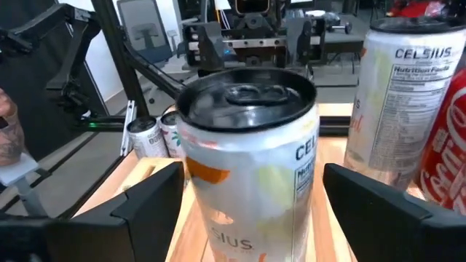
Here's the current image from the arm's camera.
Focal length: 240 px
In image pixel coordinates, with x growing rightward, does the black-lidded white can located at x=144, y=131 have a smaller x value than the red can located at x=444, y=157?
yes
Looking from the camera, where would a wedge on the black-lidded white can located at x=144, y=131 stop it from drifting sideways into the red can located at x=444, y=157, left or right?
right
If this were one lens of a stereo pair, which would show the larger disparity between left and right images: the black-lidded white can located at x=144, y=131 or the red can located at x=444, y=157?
the red can
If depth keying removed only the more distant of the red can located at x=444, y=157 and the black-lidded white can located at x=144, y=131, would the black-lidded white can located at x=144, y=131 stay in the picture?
no
